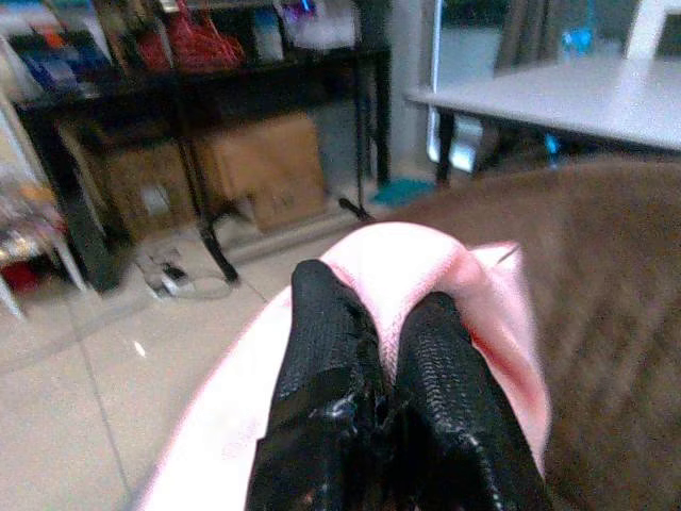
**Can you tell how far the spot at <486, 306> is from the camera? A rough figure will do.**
10 cm.

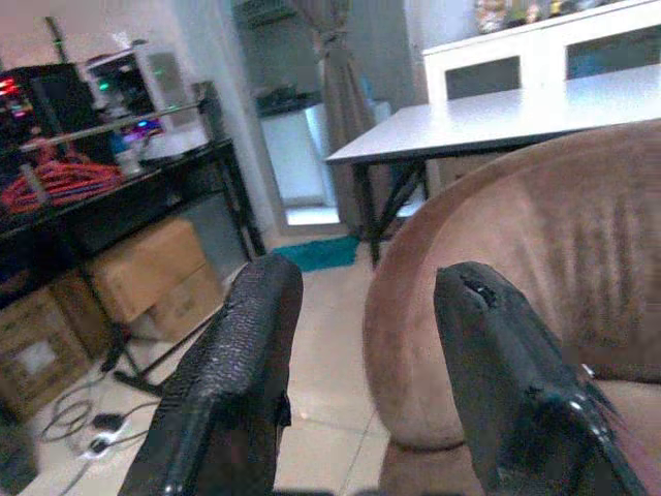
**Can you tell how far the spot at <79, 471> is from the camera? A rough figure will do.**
122 cm.

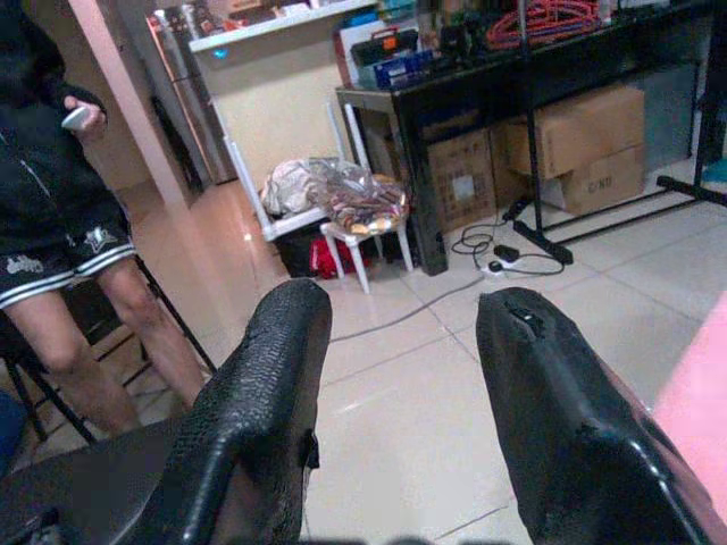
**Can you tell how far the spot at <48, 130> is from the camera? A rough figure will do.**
102 cm.

